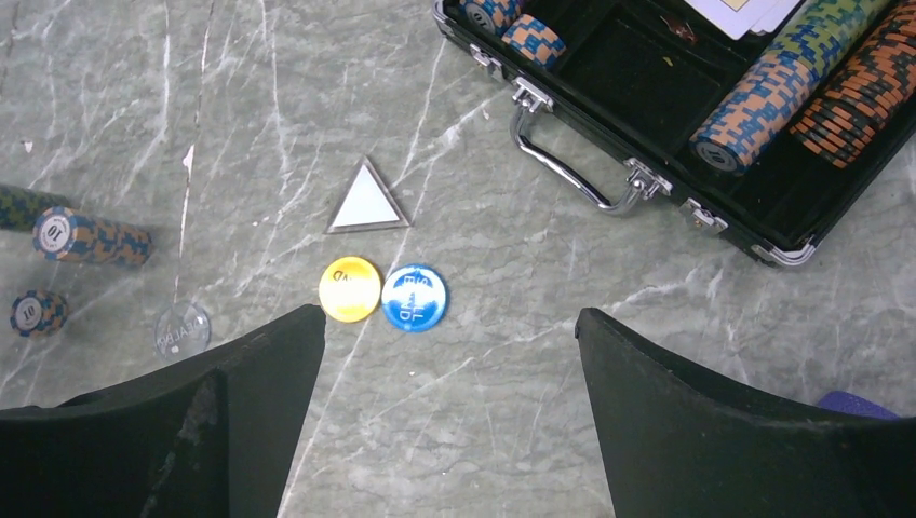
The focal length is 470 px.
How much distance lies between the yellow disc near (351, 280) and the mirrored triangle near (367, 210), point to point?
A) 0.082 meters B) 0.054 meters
B)
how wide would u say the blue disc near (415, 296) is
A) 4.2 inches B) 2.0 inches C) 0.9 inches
B)
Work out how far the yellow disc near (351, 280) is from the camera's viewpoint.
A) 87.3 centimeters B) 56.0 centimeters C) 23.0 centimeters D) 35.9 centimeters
D)
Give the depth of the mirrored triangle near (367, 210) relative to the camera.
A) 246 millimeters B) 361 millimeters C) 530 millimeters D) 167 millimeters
B)
